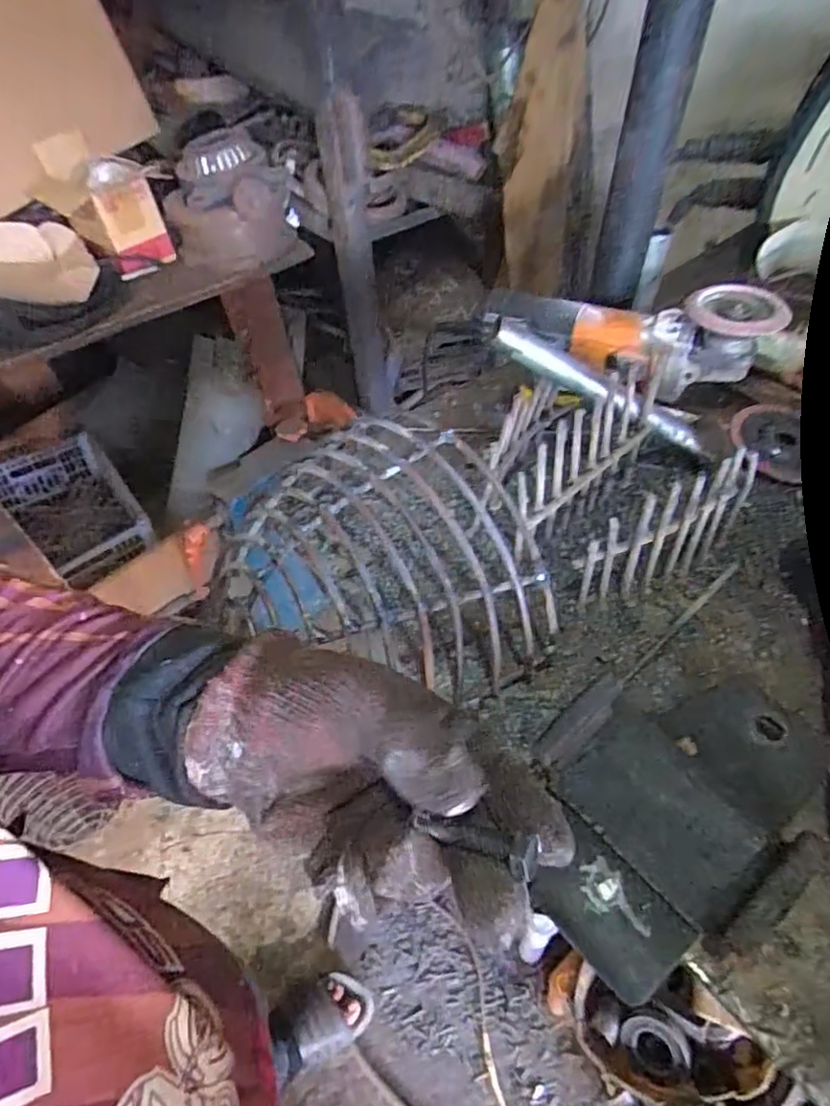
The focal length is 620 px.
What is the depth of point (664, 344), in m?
0.55
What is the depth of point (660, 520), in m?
0.42
